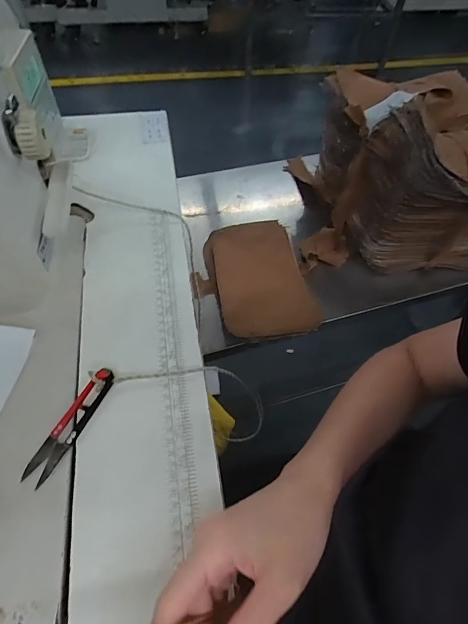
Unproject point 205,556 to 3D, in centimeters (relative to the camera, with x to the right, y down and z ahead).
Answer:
(-1.5, 13.3, 21.6)

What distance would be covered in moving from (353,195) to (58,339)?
59.2 cm

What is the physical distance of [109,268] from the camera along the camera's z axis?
43.0 cm

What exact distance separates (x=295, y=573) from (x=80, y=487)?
17.5cm

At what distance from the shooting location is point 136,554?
0.927 feet

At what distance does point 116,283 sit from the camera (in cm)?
42.0

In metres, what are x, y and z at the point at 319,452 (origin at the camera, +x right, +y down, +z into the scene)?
(0.065, 0.107, 0.303)

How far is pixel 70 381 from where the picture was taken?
355 millimetres

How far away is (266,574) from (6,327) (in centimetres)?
30.2

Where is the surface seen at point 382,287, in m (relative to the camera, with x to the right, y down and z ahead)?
(0.288, -0.048, 0.765)

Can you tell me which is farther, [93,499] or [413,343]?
[413,343]

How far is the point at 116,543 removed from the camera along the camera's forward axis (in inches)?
11.28

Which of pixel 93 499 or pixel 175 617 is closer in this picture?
pixel 175 617

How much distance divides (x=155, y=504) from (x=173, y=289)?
0.205 meters

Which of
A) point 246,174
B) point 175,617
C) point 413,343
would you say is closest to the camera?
point 175,617

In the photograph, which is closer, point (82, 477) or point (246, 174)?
point (82, 477)

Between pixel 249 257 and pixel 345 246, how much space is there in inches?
7.84

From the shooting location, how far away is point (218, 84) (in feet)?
8.030

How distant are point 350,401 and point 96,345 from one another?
24.0 centimetres

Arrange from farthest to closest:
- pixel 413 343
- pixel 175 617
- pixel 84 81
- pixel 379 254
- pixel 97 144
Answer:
1. pixel 84 81
2. pixel 379 254
3. pixel 97 144
4. pixel 413 343
5. pixel 175 617

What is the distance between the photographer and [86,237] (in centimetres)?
46.1

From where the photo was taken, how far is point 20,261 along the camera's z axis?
0.377 metres

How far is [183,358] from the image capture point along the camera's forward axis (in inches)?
14.57
